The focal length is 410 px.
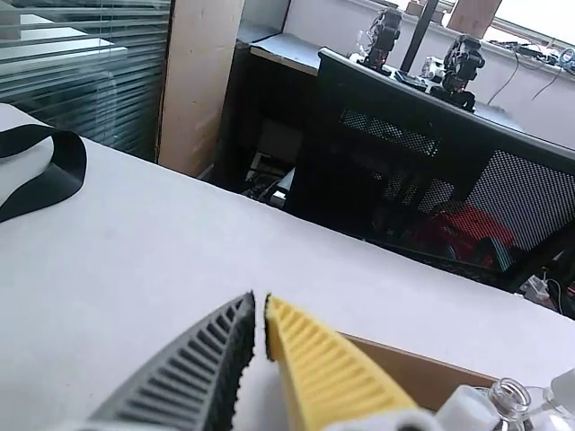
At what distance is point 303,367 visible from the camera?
9.7 cm

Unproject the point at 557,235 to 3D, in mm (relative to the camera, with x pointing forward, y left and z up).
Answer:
(703, -474, -38)

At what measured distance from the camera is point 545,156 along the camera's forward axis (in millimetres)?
655

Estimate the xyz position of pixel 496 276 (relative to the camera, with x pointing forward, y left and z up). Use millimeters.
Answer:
(781, -409, -119)

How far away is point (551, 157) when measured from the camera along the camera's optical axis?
65.4 centimetres

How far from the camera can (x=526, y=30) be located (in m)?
2.159

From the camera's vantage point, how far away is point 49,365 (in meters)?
0.270

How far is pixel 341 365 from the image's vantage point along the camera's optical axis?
0.096m

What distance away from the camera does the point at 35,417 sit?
24.6cm

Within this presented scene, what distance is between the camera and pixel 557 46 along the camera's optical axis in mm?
2128

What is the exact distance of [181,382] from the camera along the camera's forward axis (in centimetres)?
8.8
